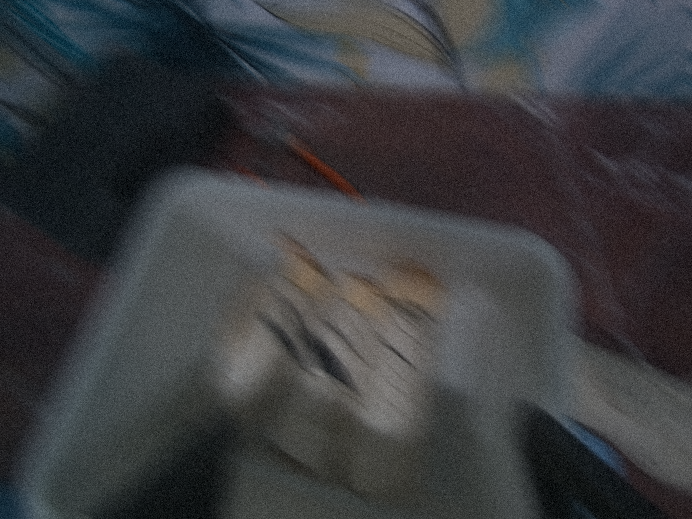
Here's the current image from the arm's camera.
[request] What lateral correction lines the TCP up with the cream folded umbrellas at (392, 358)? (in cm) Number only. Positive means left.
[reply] -1.0
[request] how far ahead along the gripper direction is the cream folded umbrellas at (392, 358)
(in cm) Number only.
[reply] 12.3
